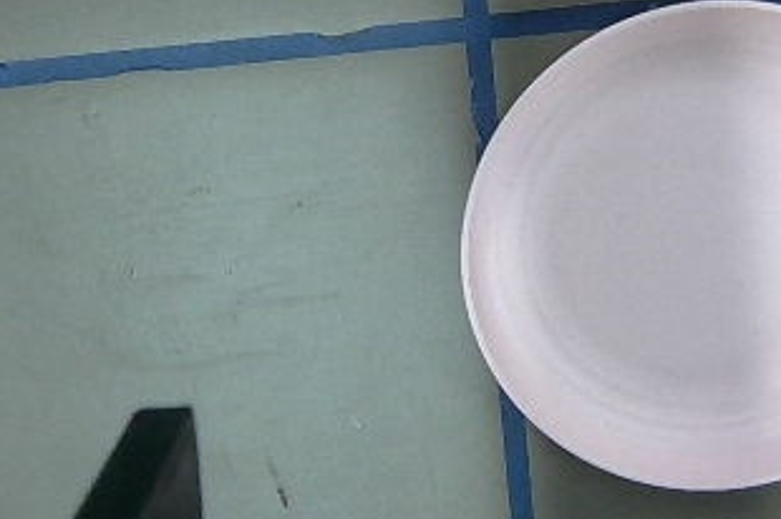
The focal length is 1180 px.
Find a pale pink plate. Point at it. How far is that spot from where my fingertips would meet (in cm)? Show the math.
Where the fingertips would meet: pixel (543, 435), depth ≈ 15.9 cm
Pale pink plate: pixel (721, 230), depth ≈ 47.8 cm
Ahead = object depth - fingertip depth = 47.8 - 15.9 = 31.9 cm
Right of the fingertips ≈ 9.5 cm
Down from the fingertips ≈ -0.6 cm
Straight-line distance = √(ahead² + right² + down²) = √(31.9² + 9.5² + (-0.6)²) = 33.3 cm
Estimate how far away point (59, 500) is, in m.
0.51
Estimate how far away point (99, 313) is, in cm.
49.0
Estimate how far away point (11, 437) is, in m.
0.50
